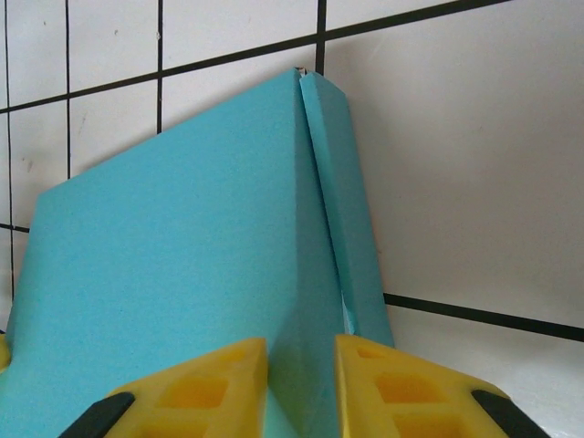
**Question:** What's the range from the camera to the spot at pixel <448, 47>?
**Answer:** 118 millimetres

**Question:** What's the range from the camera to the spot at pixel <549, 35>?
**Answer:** 103 millimetres

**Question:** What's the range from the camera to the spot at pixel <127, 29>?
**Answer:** 210 millimetres

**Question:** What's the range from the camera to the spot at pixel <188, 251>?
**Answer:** 129 millimetres

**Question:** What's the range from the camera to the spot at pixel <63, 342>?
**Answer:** 168 millimetres

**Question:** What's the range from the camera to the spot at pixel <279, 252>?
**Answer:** 103 millimetres

